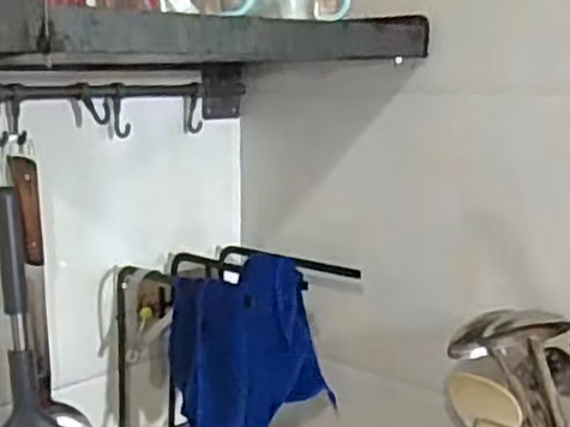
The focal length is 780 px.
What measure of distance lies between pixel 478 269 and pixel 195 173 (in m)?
0.33

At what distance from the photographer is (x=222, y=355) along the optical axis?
70.3 cm

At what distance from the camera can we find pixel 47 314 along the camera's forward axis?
2.471 ft

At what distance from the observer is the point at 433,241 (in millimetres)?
794

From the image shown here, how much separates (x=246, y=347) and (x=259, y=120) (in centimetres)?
29.0

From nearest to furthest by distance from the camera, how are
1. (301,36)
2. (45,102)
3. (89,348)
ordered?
(301,36) → (45,102) → (89,348)

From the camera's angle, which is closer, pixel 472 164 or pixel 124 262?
pixel 472 164

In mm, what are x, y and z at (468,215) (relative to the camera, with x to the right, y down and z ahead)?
(175, 4, 764)

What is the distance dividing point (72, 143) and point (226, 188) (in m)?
0.21

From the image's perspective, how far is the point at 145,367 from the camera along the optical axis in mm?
871

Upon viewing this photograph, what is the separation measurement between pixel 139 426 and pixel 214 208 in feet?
0.88

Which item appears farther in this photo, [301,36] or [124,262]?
[124,262]

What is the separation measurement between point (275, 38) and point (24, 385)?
0.40 meters

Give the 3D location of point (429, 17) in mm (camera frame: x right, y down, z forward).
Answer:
(131, -179, 752)

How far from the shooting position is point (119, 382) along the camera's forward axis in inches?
33.29

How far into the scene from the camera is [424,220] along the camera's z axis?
0.80 m

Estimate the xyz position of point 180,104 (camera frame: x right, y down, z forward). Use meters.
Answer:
(-0.115, -0.116, 0.851)

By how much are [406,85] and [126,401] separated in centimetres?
45.4

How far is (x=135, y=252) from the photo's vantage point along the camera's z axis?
2.793 ft

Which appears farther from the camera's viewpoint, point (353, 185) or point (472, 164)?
point (353, 185)

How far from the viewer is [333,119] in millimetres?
838

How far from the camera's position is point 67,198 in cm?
77.6

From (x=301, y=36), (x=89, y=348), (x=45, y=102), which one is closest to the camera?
(x=301, y=36)
